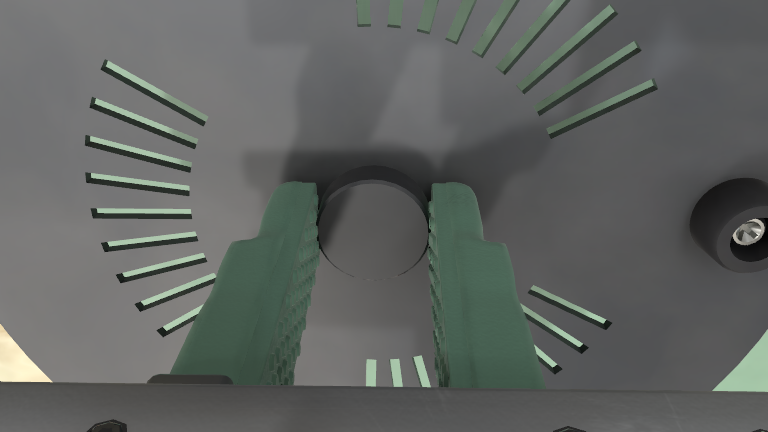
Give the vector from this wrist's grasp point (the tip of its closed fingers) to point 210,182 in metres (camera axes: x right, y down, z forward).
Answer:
(-0.041, -0.009, -0.002)

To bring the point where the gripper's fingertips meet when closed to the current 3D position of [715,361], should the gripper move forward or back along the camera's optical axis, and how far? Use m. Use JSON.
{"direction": "forward", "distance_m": 0.020}

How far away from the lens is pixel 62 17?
144 millimetres

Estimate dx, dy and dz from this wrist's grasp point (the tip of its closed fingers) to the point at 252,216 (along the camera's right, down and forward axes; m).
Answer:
(-0.031, 0.000, 0.002)

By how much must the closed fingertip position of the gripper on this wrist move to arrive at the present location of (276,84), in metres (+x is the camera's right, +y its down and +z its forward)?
(-0.022, -0.031, -0.014)

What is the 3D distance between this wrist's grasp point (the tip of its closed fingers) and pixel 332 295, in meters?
0.028

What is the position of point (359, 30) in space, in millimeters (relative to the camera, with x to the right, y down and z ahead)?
(-5, -41, 143)

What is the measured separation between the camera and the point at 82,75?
5.90 inches

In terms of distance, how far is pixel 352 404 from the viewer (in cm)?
7.4

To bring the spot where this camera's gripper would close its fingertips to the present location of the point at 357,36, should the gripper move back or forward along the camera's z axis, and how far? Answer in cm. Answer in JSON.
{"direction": "back", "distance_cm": 2.0}

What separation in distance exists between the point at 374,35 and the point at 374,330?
0.082 meters

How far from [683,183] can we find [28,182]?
163mm

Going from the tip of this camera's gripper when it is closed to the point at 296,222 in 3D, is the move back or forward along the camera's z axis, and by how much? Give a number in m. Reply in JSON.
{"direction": "back", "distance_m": 0.023}

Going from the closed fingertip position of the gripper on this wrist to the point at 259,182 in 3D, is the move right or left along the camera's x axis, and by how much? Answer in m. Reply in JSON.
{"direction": "left", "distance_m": 0.029}

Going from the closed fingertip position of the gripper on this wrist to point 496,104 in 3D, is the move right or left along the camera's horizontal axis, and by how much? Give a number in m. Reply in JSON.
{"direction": "right", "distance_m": 0.029}

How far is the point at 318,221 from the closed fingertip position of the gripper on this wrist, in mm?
16

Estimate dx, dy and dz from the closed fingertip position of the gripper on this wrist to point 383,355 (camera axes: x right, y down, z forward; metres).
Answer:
(0.002, 0.040, 0.022)

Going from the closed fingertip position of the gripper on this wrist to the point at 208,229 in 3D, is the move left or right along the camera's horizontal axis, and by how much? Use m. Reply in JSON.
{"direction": "left", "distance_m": 0.043}

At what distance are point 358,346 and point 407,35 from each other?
0.088 meters

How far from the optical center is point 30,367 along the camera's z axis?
4.636ft
